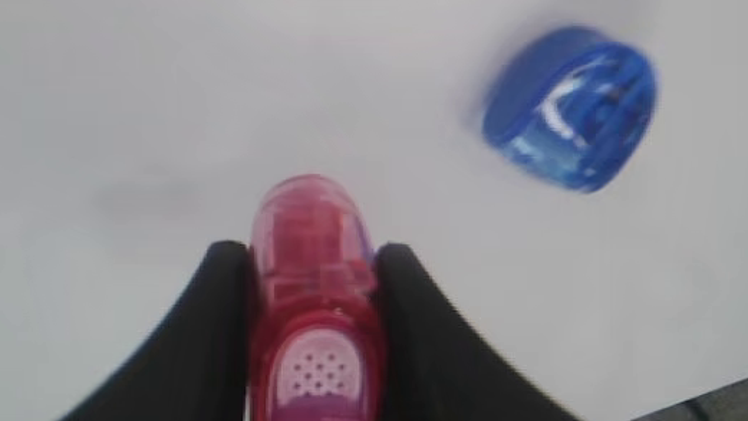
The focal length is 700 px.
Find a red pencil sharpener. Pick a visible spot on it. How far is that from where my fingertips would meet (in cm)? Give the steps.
Where the fingertips would meet: at (312, 296), depth ≈ 12.0 cm
Red pencil sharpener: at (318, 348), depth ≈ 9.2 cm
Ahead = object depth - fingertip depth = 9.2 - 12.0 = -2.8 cm
Right of the fingertips ≈ 0.0 cm
Down from the fingertips ≈ -0.1 cm
Total distance = √(ahead² + right² + down²) = √((-2.8)² + 0.0² + (-0.1)²) = 2.8 cm
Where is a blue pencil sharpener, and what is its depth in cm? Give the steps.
Location: (570, 108)
Edge pixels: (532, 173), (609, 39)
Size in the image = √((609 - 532)² + (173 - 39)²) = 155 px
True size ≈ 3.9 cm
Depth = focal length × true size / size in the image = 700 × 3.9 / 155 = 17.6 cm
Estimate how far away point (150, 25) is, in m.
0.169
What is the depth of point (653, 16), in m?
0.191
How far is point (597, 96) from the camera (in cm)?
17.9
